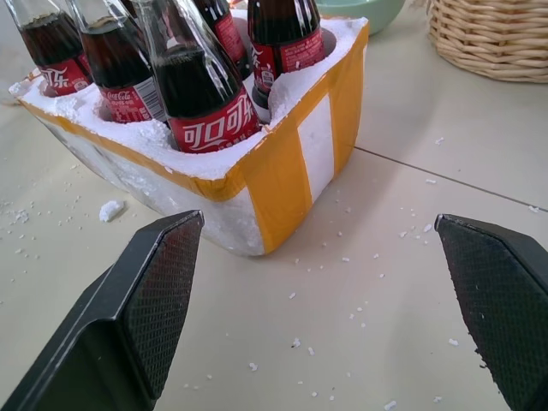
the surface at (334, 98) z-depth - 221 mm.
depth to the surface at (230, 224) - 199 mm.
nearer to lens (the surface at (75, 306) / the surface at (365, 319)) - The surface at (75, 306).
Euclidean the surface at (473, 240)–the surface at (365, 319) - 140 mm.
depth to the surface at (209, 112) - 172 mm.
